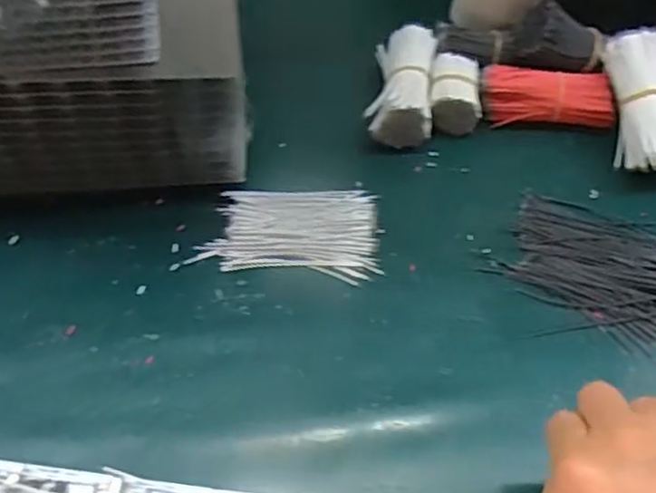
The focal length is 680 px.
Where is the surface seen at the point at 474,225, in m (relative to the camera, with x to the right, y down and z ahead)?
(0.091, -0.013, 0.423)

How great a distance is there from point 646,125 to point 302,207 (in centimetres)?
22.5

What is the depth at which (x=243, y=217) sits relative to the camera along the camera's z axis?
1.338ft

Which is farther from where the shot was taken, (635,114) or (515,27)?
(515,27)

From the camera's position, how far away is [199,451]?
13.04 inches

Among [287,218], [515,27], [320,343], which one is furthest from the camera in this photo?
[515,27]

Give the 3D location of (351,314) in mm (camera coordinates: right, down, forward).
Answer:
(13, 38, 379)

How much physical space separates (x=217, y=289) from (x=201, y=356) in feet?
0.14

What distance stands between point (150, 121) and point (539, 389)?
25.7 centimetres

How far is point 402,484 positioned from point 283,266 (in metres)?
0.14

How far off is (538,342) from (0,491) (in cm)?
27.8

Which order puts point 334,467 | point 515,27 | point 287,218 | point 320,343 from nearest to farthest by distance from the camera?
1. point 334,467
2. point 320,343
3. point 287,218
4. point 515,27

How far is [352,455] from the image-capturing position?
1.086 feet

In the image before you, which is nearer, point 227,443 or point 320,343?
point 227,443

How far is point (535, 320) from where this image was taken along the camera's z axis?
0.38 meters

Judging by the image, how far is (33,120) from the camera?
380 millimetres

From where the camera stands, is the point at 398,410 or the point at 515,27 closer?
the point at 398,410

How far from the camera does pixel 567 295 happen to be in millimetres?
393

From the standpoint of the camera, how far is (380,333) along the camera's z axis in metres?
0.37

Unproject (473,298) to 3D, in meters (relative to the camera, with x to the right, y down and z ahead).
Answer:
(0.083, 0.030, 0.389)

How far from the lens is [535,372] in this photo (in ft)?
1.20

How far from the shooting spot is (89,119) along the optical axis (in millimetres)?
385

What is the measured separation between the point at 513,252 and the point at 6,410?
29.1 cm
